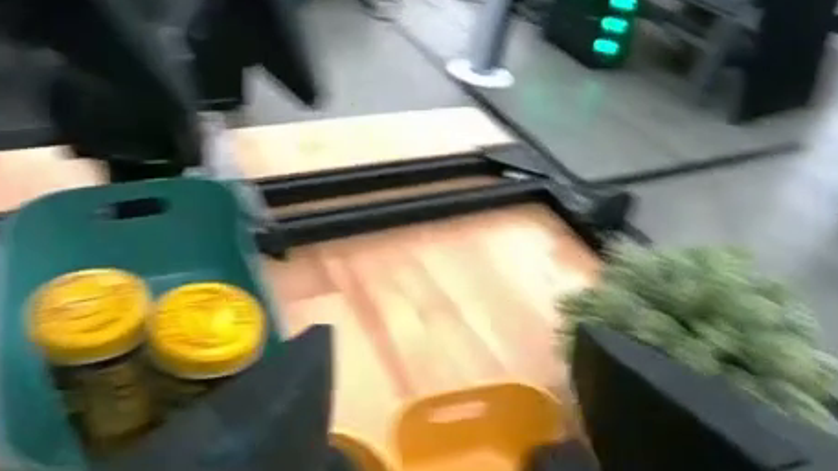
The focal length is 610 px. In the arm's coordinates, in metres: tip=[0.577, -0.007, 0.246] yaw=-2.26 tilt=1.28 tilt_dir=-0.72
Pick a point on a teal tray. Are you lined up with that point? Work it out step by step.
Teal tray: pixel (158, 229)
Going straight down, the gripper lands: below the image
Gap right in the image ≈ -0.160 m
Gap up in the image ≈ 0.268 m
Image right, in the arm's axes = (cos(yaw), sin(yaw)) = (cos(-2.26), sin(-2.26)) = (-0.636, -0.772)
Image up, in the arm's axes = (-sin(yaw), cos(yaw)) = (0.772, -0.636)
Move = gap right × image right + gap up × image up = -0.160 × (-0.636, -0.772) + 0.268 × (0.772, -0.636) = (0.309, -0.047) m
New position = tip + move = (0.577, -0.007) + (0.309, -0.047) = (0.886, -0.054) m
Length of the move = √(0.309² + (-0.047)²) = 0.313 m
Lined up (within 0.02 m)? 0.313 ≥ 0.02, so no
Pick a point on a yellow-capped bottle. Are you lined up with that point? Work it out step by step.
Yellow-capped bottle: pixel (90, 306)
Going straight down, the gripper lands: below the image
Gap right in the image ≈ -0.141 m
Gap up in the image ≈ 0.130 m
Image right, in the arm's axes = (cos(yaw), sin(yaw)) = (cos(-2.26), sin(-2.26)) = (-0.636, -0.772)
Image up, in the arm's axes = (-sin(yaw), cos(yaw)) = (0.772, -0.636)
Move = gap right × image right + gap up × image up = -0.141 × (-0.636, -0.772) + 0.130 × (0.772, -0.636) = (0.190, 0.026) m
New position = tip + move = (0.577, -0.007) + (0.190, 0.026) = (0.767, 0.019) m
Length of the move = √(0.190² + 0.026²) = 0.192 m
Lined up (within 0.02 m)? 0.192 ≥ 0.02, so no
